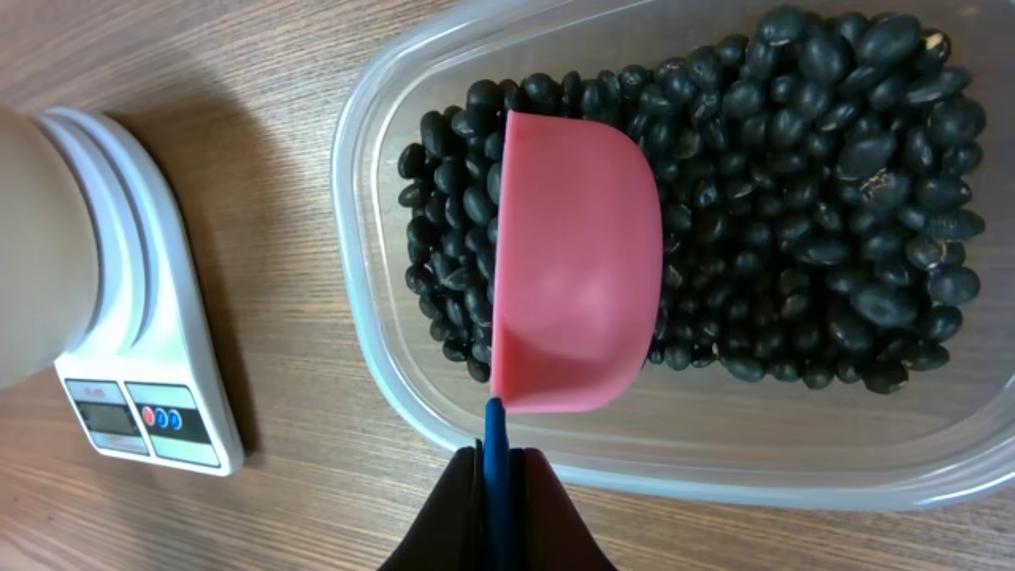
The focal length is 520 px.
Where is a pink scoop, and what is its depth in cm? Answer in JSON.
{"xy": [597, 276], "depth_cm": 11.0}
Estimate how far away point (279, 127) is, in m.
0.246
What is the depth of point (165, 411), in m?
0.304
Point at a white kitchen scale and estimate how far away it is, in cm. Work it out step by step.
Pixel: (138, 370)
Endpoints: (69, 109), (164, 465)
Apparent size = √((164 - 69)² + (465 - 109)²) = 368 px
Physical size ≈ 21.6 cm
Depth = focal length · physical size / apparent size = 520 · 21.6 / 368 = 30.5 cm
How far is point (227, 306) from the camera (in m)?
0.290
